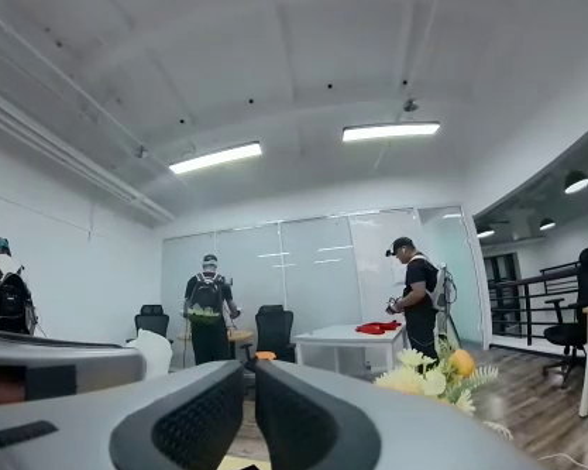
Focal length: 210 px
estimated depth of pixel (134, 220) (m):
2.94
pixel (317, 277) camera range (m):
3.03
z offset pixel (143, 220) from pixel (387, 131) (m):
0.81
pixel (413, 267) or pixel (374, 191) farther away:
pixel (374, 191)
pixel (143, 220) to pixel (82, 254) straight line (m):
1.35
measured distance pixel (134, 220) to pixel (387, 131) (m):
3.85
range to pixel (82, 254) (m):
1.88
